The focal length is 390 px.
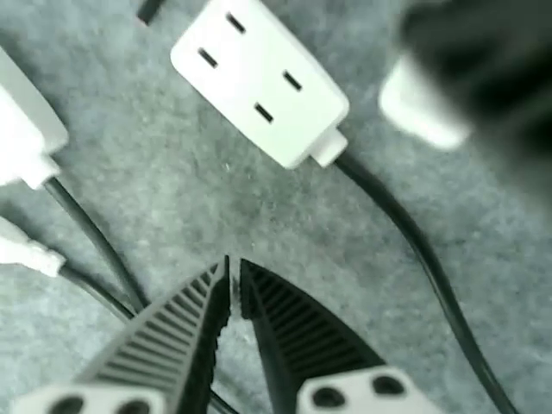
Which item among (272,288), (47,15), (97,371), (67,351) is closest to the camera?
(97,371)

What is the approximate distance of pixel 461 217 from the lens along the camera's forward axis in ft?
0.388

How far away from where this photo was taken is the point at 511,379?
12.4 cm

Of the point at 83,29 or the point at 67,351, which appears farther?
the point at 67,351

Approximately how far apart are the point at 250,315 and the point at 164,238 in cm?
4.3

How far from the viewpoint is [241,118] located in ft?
0.350

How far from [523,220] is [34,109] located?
153 mm

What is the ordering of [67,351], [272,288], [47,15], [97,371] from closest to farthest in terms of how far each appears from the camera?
[97,371] < [272,288] < [47,15] < [67,351]

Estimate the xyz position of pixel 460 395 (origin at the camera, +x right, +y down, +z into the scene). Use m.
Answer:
(0.062, 0.062, 0.127)

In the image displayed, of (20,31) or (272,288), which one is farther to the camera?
(20,31)

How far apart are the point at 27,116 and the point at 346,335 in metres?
0.111

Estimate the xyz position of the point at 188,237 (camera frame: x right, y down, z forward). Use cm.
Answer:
(-2.6, 1.2, 13.3)

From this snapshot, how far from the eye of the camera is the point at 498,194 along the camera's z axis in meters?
0.116

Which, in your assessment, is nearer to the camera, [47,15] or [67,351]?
[47,15]

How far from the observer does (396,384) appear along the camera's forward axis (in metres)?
0.074

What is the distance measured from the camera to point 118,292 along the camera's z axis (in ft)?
0.462

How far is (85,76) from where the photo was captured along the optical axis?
129mm

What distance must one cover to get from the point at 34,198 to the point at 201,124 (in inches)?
2.67

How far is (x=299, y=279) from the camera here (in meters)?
0.129

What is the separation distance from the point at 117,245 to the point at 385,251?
90 millimetres

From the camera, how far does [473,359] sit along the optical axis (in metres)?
0.122

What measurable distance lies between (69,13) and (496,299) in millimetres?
161

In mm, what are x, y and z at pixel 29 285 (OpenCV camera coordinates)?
(-88, 31, 146)
